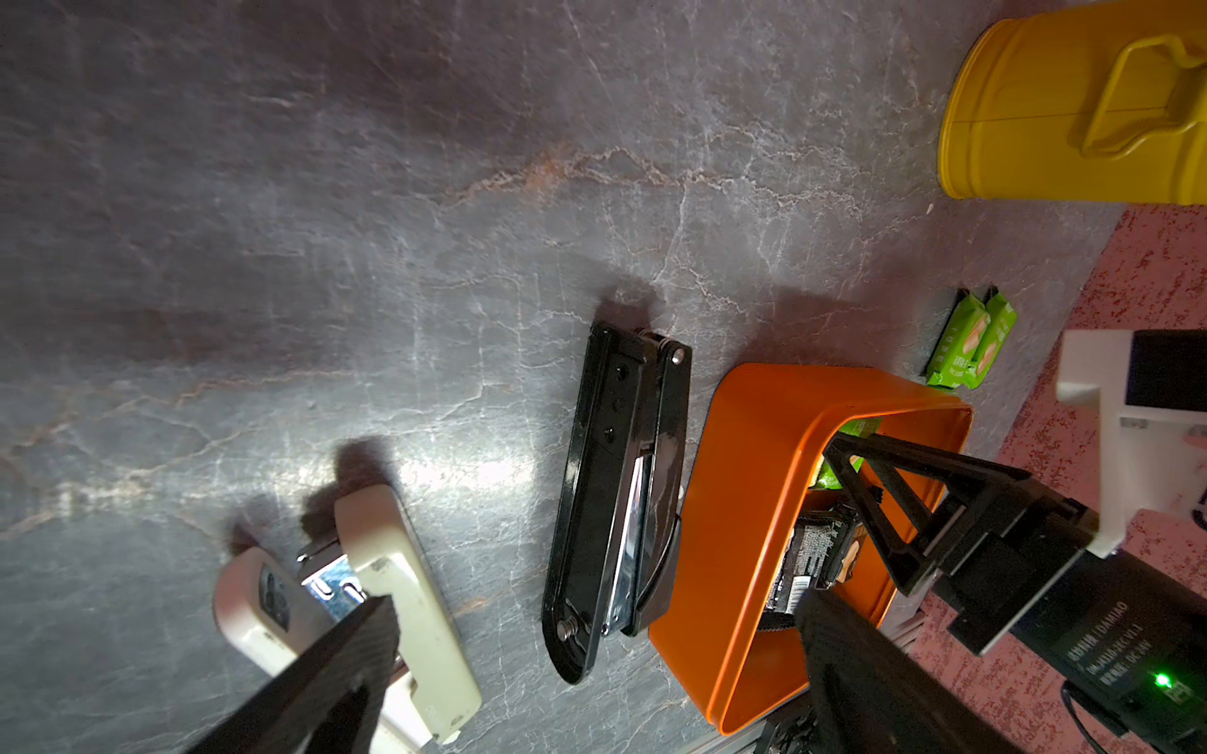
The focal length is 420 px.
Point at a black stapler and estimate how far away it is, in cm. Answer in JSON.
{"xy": [621, 497], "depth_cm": 17.1}
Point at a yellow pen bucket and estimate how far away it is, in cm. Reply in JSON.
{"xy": [1070, 104], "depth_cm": 20.6}
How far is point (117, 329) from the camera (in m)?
0.101
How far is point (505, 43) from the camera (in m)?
0.124
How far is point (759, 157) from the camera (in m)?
0.188
